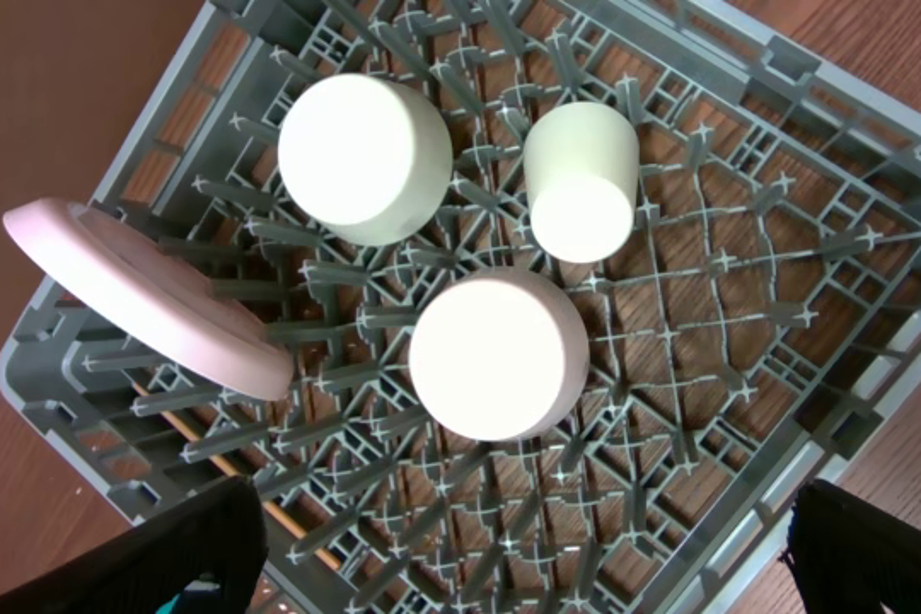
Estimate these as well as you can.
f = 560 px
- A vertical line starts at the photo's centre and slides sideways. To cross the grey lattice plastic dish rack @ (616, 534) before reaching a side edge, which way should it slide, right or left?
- Right.
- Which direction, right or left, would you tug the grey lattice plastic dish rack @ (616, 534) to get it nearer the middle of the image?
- Left.
